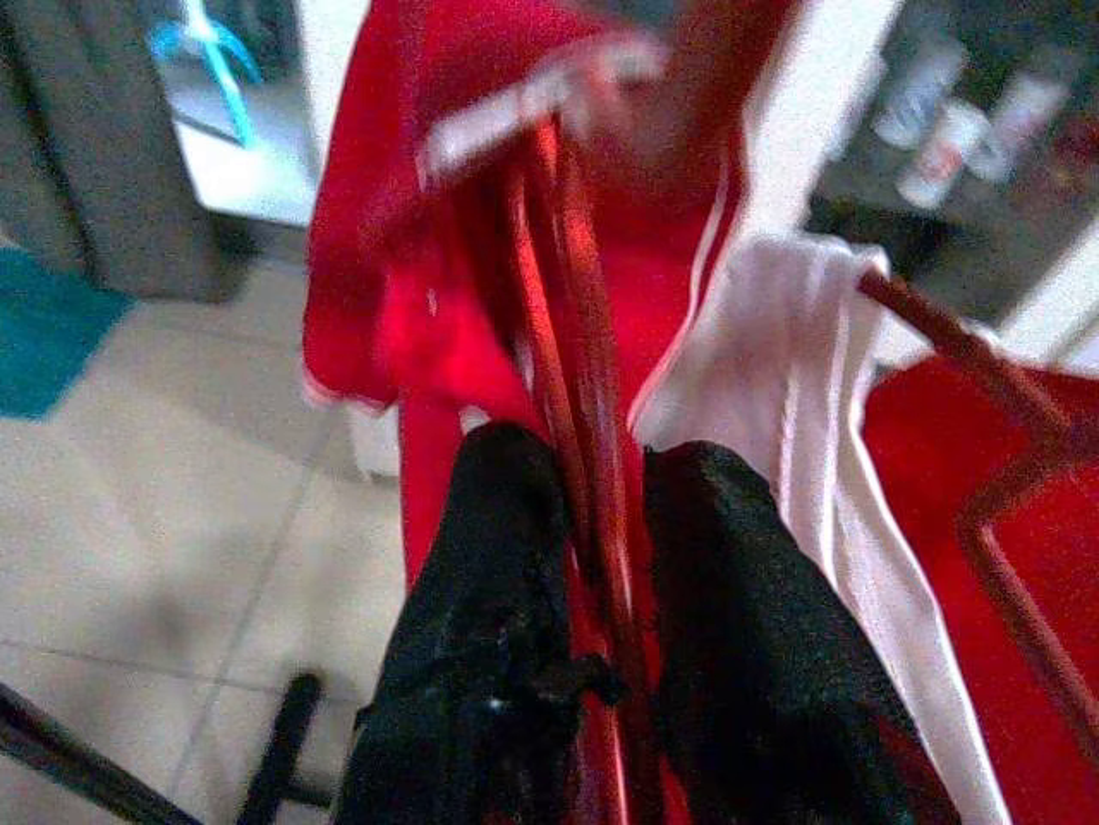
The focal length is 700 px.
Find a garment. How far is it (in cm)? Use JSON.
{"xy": [777, 695], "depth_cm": 5.8}
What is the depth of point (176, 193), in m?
1.018
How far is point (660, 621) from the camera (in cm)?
7.5
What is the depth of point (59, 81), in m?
0.855
